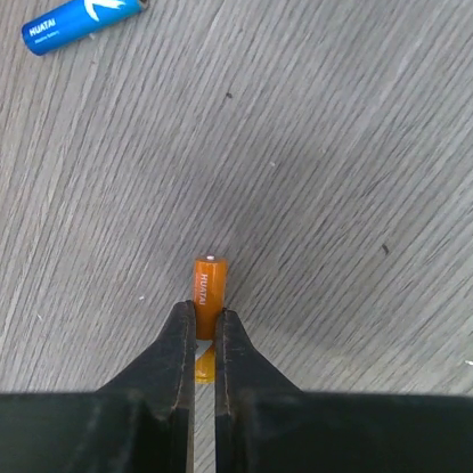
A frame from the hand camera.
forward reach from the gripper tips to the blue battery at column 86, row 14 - 0.059m
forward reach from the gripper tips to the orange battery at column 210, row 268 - 0.007m
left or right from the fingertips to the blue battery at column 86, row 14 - Left
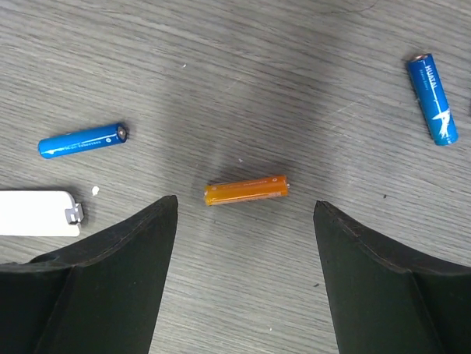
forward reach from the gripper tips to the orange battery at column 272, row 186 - 0.008m
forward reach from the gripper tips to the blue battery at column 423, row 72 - 0.034m
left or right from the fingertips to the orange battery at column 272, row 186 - Right
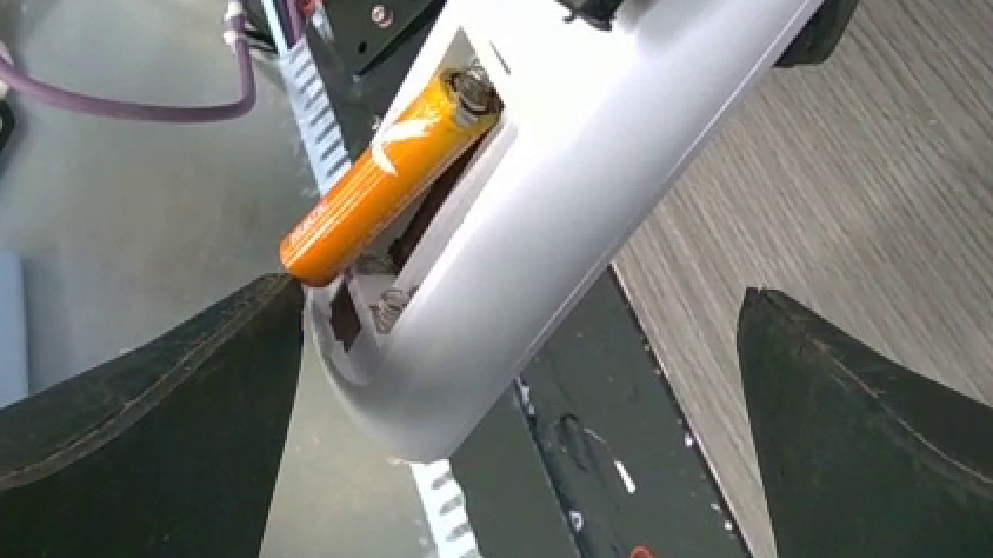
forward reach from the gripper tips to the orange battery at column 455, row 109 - 0.005m
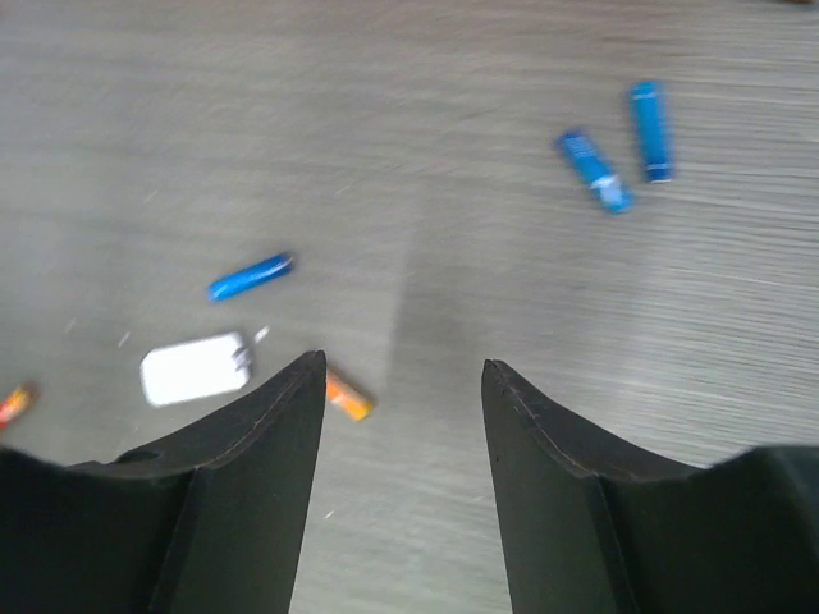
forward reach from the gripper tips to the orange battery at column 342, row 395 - 0.038m
